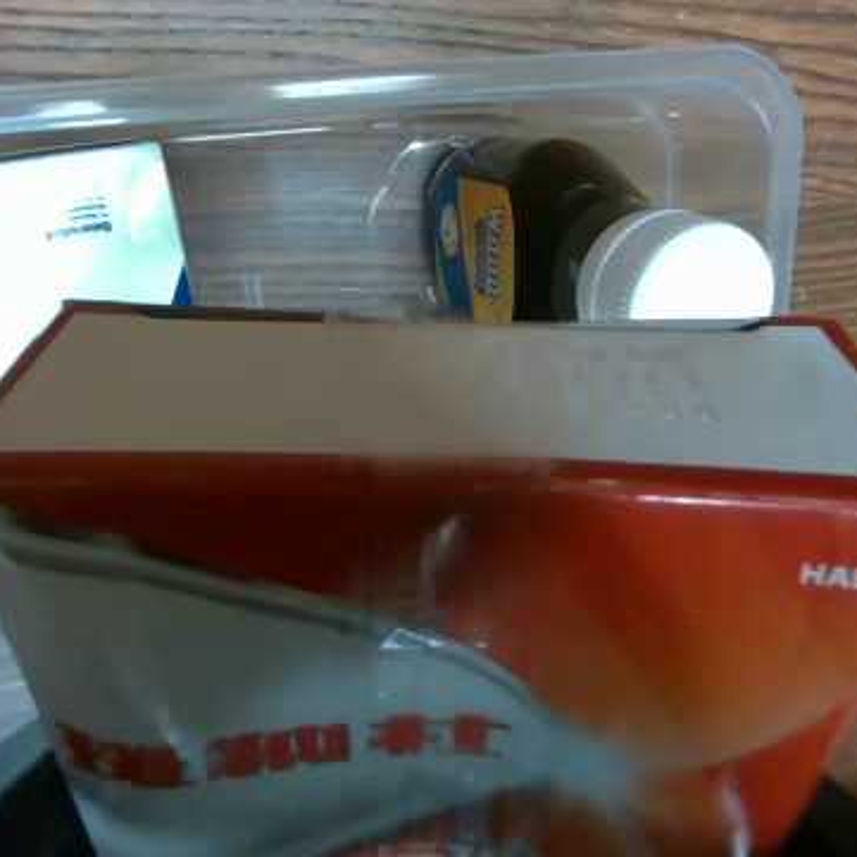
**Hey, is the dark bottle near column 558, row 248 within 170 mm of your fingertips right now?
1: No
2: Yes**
2: Yes

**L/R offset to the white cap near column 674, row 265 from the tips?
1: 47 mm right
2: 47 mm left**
1: 47 mm right

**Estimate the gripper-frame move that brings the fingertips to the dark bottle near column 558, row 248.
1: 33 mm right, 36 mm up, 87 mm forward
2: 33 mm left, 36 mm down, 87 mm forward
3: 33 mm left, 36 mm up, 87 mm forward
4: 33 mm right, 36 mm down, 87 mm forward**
1: 33 mm right, 36 mm up, 87 mm forward

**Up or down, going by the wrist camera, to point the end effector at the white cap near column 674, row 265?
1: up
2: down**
1: up

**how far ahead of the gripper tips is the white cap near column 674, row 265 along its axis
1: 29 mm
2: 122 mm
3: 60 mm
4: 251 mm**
3: 60 mm

